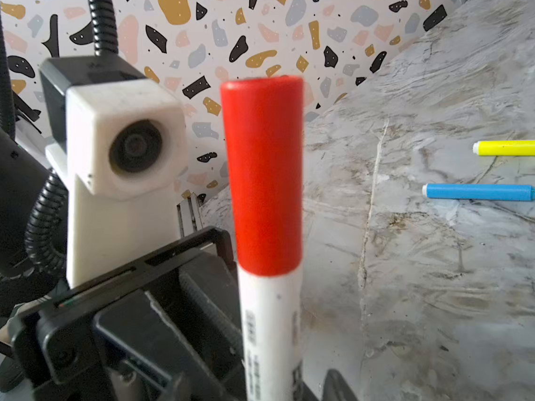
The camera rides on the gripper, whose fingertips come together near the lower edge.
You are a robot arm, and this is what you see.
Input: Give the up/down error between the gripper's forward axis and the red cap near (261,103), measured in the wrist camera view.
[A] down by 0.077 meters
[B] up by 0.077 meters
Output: B
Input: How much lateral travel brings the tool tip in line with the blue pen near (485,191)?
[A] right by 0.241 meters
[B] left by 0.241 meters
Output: A
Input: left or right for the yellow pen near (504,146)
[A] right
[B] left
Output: A
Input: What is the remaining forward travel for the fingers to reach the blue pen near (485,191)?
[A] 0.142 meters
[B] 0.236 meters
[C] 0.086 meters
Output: B
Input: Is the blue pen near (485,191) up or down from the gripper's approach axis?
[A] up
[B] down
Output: B
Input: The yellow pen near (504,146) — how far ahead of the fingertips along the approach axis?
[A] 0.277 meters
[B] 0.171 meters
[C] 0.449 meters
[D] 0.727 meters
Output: A
